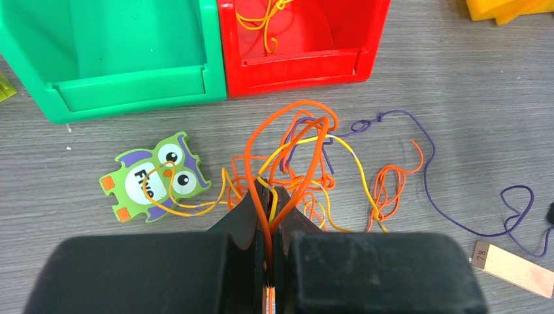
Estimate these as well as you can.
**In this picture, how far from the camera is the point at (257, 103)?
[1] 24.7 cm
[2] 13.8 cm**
1

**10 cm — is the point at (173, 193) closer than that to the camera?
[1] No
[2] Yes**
1

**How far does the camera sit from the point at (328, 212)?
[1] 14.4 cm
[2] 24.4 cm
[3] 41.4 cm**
2

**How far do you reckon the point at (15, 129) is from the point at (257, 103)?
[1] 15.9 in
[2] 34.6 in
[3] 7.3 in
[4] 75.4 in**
3

